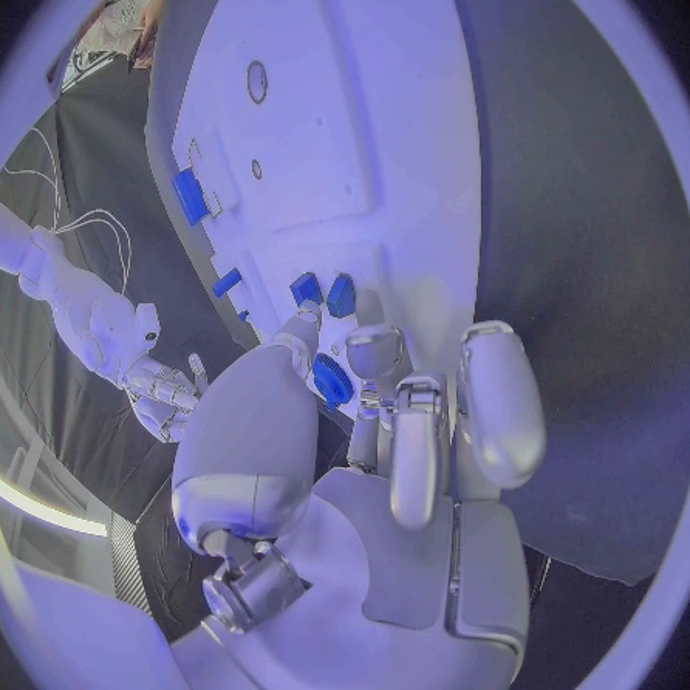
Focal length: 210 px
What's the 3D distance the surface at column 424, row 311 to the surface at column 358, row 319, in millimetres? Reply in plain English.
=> It comes to 49 mm.
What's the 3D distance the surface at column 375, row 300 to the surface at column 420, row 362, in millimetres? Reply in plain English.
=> It comes to 44 mm.
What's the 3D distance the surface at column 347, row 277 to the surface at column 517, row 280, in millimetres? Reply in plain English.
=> It comes to 93 mm.
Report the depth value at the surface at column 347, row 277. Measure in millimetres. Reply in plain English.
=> It's about 127 mm away.
